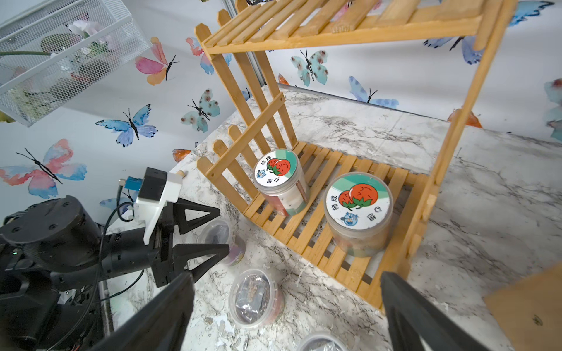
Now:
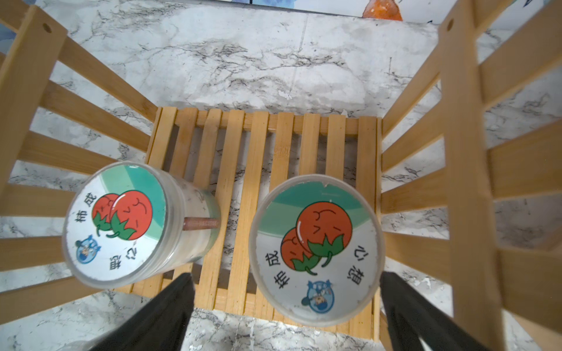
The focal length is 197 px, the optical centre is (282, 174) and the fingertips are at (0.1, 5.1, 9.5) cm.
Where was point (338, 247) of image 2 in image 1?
[367, 203]
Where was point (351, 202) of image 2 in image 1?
[381, 188]
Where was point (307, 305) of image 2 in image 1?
[342, 220]
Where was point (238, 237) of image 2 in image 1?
[314, 214]
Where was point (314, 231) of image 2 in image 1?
[357, 194]
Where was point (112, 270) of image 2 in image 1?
[267, 183]
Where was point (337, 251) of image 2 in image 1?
[365, 205]
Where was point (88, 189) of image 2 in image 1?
[269, 154]
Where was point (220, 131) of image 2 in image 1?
[324, 160]
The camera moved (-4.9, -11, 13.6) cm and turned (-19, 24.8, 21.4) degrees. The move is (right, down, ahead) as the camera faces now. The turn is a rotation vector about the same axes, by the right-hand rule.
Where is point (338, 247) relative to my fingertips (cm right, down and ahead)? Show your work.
Same point in image 1: (367, 203)
Lens distortion: small
Corrected for the turn = (367, 203) rotated by (19, -24.8, -21.4) degrees = (271, 122)
Parallax in y = 122 − 247 = -125 px
Pixels from centre = 122 − 174 = -52 px
Depth = (focal length × move down − pixels from centre × move ahead) / parallax = (197 × (-11) − (-52) × 13.6) / (-125) = (-2167 − (-707.2)) / (-125) = -1459.8 / (-125) = 11.7 cm
Right of the camera ≈ 3.3 cm
Down from the camera ≈ 4.0 cm
From the fingertips = (right, down, depth) − fingertips = (3.3, 4.0, 11.7) − (0.1, 5.1, 9.5) = (3.2, -1.1, 2.2) cm
Between the fingers? no
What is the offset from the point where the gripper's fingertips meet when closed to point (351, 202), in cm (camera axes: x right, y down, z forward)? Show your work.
Same point in image 1: (381, 188)
Lens distortion: small
Corrected for the turn = (381, 188) rotated by (19, -24.8, -21.4) degrees = (279, 104)
Parallax in y = 104 − 202 = -98 px
Pixels from centre = 104 − 174 = -70 px
Depth = (focal length × move down − pixels from centre × move ahead) / parallax = (197 × (-11) − (-70) × 13.6) / (-98) = (-2167 − (-952)) / (-98) = -1215 / (-98) = 12.4 cm
Right of the camera = (x − centre x) × depth / focal length = (351 − 282) × 12.4 / 197 = 4.3 cm
Down from the camera = (y − centre y) × depth / focal length = (202 − 174) × 12.4 / 197 = 1.8 cm
From the fingertips = (right, down, depth) − fingertips = (4.3, 1.8, 12.4) − (0.1, 5.1, 9.5) = (4.2, -3.3, 2.9) cm
Between the fingers? no
